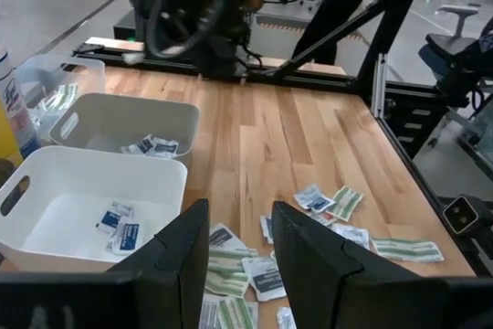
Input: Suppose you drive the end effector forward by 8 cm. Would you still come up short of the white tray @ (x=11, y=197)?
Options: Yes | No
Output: Yes
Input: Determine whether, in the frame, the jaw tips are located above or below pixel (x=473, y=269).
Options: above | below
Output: above
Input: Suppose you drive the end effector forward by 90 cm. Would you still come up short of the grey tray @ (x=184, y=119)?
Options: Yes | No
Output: No
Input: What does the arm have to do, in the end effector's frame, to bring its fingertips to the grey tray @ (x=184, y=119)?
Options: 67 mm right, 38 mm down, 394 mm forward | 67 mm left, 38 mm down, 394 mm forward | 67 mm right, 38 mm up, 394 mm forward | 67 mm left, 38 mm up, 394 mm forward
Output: 67 mm left, 38 mm down, 394 mm forward
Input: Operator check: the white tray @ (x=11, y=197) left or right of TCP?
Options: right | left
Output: left
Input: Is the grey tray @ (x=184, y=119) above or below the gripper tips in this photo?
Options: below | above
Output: above
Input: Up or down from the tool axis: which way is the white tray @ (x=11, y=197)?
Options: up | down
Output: down
